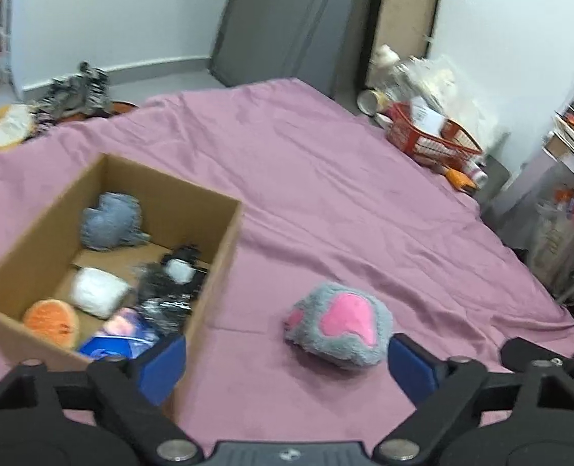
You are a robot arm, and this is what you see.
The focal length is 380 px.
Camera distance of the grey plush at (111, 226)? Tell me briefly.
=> The estimated depth of the grey plush at (111, 226) from the camera is 34.5 centimeters.
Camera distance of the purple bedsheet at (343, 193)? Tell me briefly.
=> The estimated depth of the purple bedsheet at (343, 193) from the camera is 55.8 centimeters.
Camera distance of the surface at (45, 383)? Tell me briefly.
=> The estimated depth of the surface at (45, 383) from the camera is 7.5 centimeters.
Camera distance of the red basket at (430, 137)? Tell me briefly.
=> The estimated depth of the red basket at (430, 137) from the camera is 68.7 centimeters.
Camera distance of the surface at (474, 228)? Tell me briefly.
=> The estimated depth of the surface at (474, 228) from the camera is 61.4 centimeters.
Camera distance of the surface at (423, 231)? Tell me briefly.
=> The estimated depth of the surface at (423, 231) from the camera is 55.8 centimeters.
